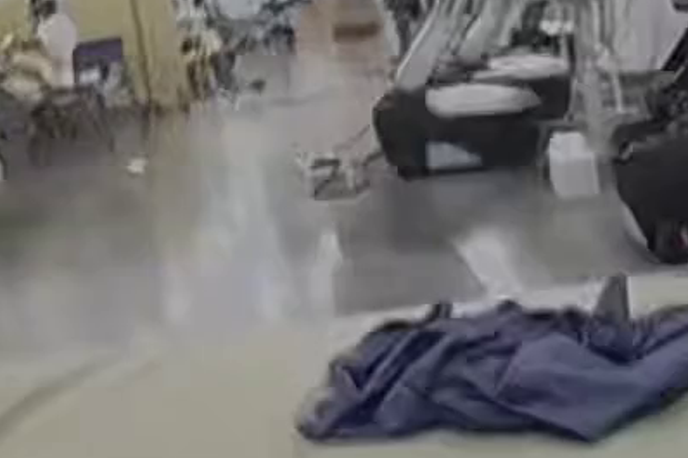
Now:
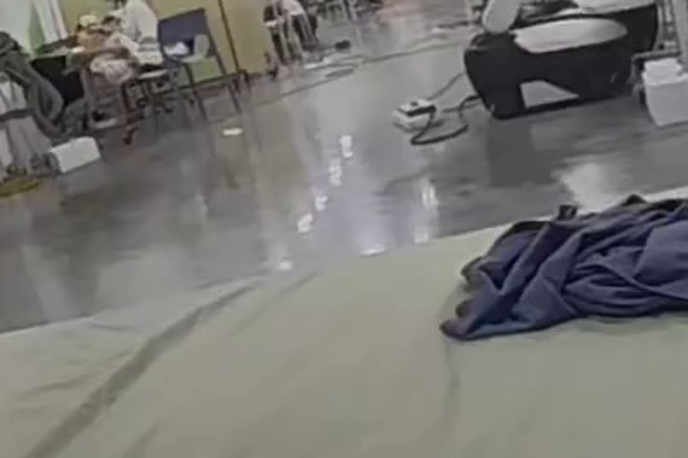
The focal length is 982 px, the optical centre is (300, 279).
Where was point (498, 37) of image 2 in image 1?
[410, 95]
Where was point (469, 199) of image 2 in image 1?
[365, 260]
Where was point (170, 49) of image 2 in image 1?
[83, 75]
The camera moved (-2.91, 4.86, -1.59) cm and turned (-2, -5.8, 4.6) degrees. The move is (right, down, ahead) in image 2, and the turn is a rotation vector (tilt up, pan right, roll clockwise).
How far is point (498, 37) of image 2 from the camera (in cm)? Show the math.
Match in image 1: (410, 95)
Lens distortion: too large to triangulate
Depth by eye ≈ 409.9 cm
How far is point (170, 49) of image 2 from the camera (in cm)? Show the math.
Match in image 1: (83, 75)
Lens distortion: small
Corrected for the turn = (83, 75) rotated by (2, 5.8, -4.6) degrees = (167, 57)
Disparity in y = 57 − 49 = 8 px, too small to triangulate
Depth by eye ≈ 695.5 cm
